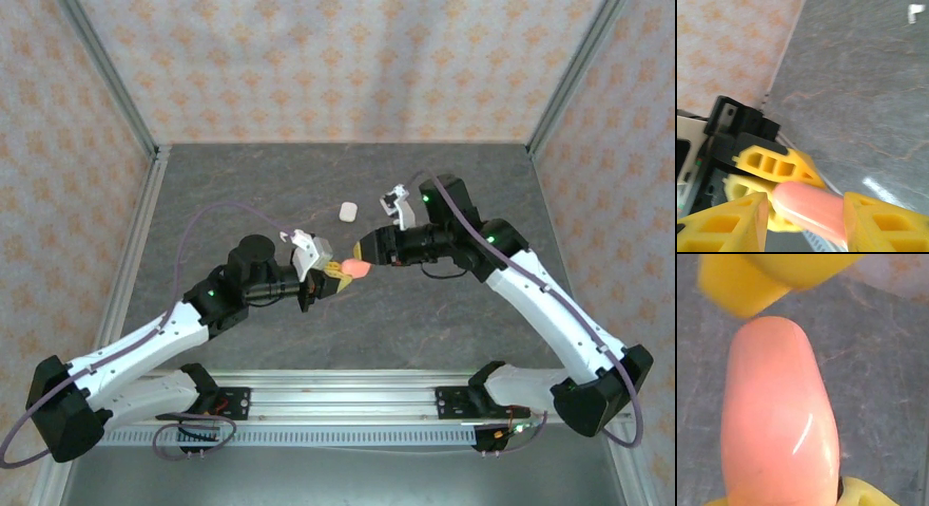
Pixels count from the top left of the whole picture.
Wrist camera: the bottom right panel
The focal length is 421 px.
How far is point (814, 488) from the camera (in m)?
0.069
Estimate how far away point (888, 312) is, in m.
0.618
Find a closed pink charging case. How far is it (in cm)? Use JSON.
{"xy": [778, 424], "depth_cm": 7.0}
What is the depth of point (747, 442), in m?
0.069
